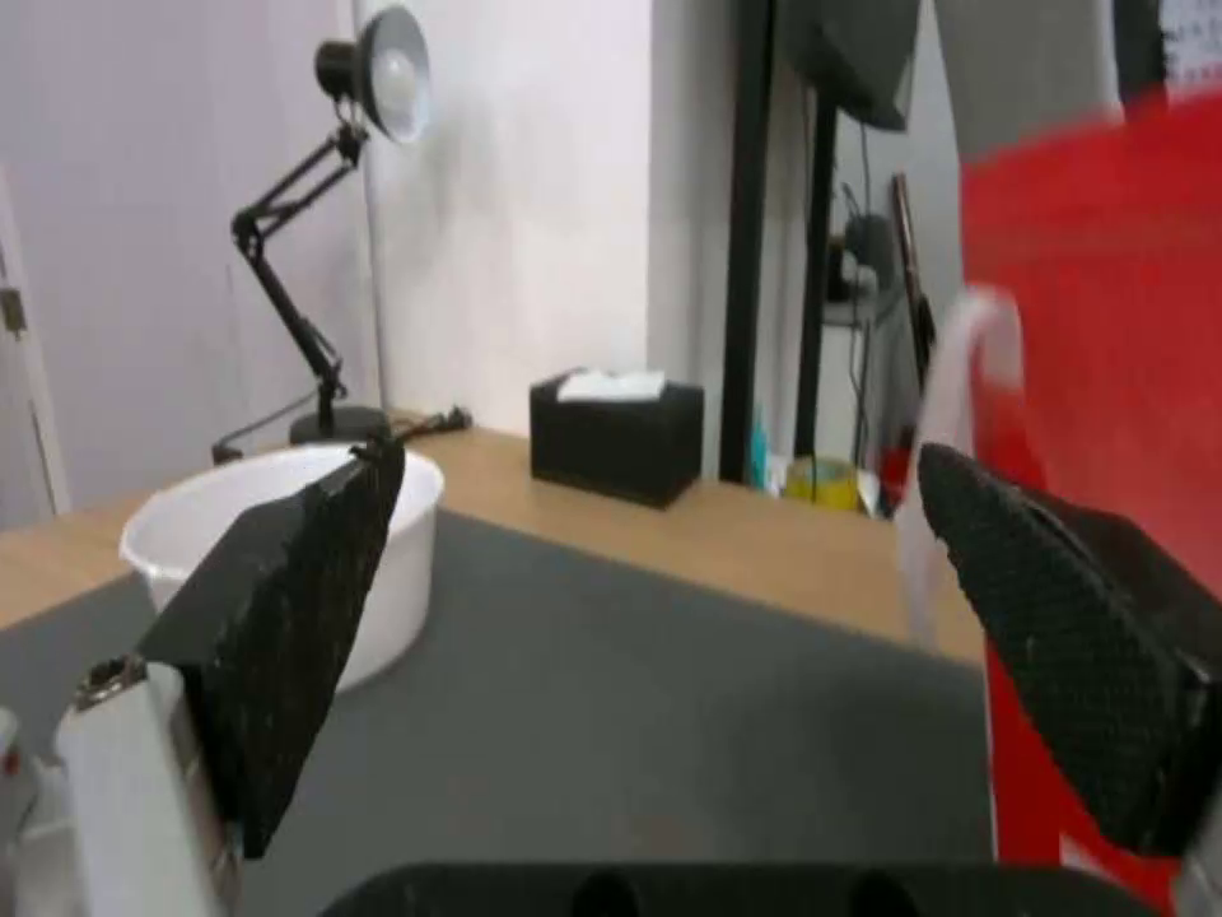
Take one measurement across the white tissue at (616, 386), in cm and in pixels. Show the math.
Real span ≈ 13.2 cm
Edge pixels: (560, 386), (663, 386)
Span in pixels = 663 − 560 = 103 px
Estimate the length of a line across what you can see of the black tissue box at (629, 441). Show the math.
Real span ≈ 22.7 cm
Edge pixels: (531, 433), (702, 448)
Span in pixels = √((702 − 531)² + (448 − 433)²) = 172 px
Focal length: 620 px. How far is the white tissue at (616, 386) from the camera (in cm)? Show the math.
Distance = focal length × real span / span in pixels = 620 × 13.2 / 103 = 79.5 cm
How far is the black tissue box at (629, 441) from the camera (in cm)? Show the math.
Distance = focal length × real span / span in pixels = 620 × 22.7 / 172 = 81.8 cm
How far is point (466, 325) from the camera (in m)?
1.024
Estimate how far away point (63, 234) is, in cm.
102.1
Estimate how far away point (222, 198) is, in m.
1.224
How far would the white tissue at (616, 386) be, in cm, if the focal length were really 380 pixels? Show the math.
Distance = focal length × real span / span in pixels = 380 × 13.2 / 103 = 48.7 cm
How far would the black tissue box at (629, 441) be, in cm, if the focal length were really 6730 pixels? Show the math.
Distance = focal length × real span / span in pixels = 6730 × 22.7 / 172 = 888.2 cm
